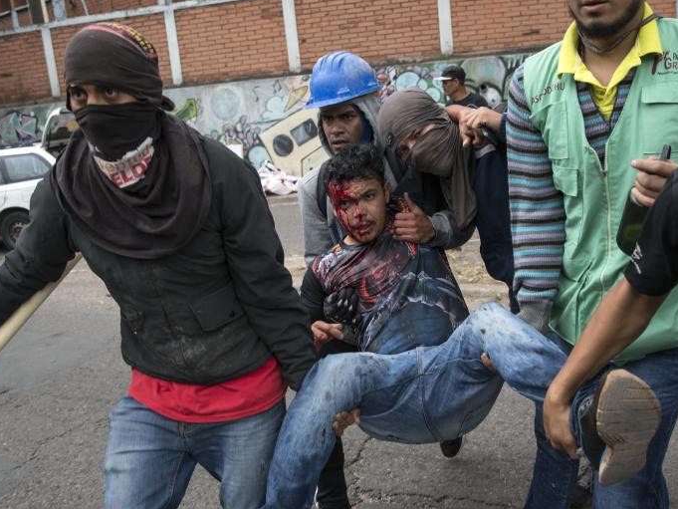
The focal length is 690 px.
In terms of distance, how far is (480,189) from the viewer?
7.94 ft

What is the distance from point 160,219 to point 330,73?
1.10 meters

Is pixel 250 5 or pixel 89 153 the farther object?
pixel 250 5

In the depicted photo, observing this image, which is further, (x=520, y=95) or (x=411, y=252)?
(x=411, y=252)

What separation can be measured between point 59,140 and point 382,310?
11823 mm

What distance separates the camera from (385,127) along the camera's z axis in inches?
102

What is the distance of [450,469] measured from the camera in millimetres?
3321

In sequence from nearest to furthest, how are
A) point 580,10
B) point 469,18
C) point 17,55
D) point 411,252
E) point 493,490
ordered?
point 580,10 → point 411,252 → point 493,490 → point 469,18 → point 17,55

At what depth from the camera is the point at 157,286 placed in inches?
80.0

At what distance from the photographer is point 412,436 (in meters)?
2.28

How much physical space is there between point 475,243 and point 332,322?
5.21 m

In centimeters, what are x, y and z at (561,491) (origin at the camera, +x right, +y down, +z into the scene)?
(74, 79, 226)

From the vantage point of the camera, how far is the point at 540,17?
13186mm

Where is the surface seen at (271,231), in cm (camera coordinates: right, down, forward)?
(-20, -7, 209)

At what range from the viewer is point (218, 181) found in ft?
6.54

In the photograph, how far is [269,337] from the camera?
2.13 metres

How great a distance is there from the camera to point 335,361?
6.85 feet

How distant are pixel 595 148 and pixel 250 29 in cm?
1366

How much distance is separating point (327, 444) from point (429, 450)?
5.47ft

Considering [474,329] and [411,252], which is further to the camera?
[411,252]

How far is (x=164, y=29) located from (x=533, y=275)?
14.5 m

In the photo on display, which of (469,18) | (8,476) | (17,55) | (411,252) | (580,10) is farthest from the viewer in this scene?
(17,55)

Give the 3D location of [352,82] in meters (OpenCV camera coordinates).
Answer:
(0.06, -0.68, 2.74)
